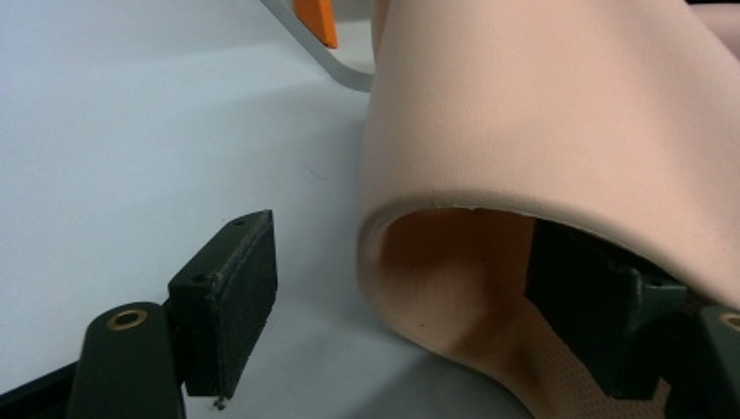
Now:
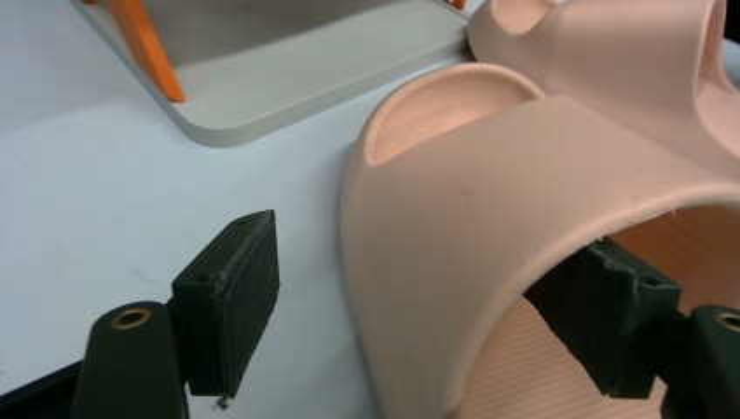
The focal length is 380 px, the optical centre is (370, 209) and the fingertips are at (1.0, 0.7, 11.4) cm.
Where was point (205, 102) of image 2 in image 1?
[352, 49]
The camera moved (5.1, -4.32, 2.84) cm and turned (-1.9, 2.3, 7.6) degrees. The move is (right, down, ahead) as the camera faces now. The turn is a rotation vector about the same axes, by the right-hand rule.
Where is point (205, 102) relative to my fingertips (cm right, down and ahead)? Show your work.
Same point in image 1: (352, 49)
Lens distortion: small
Corrected for the turn = (352, 49) rotated by (1.9, -2.3, -7.6) degrees = (314, 38)
Parallax in x = 314 - 205 = 109 px
Pixels from centre = 314 - 370 = -56 px
Depth = (focal length * move right - pixels from centre * move ahead) / parallax = (380 * 5.1 - (-56) * 2.84) / 109 = (1938 - (-159.04)) / 109 = 2097.04 / 109 = 19.2 cm
Right of the camera = (x - centre x) * depth / focal length = (205 - 370) * 19.2 / 380 = -8.3 cm
Down from the camera = (y - centre y) * depth / focal length = (102 - 209) * 19.2 / 380 = -5.4 cm
Offset = (right, down, depth) - fingertips = (-8.3, -5.4, 19.2) - (1.0, 0.7, 11.4) = (-9.3, -6.1, 7.8) cm
If I closed now, would that point be between the fingertips? no
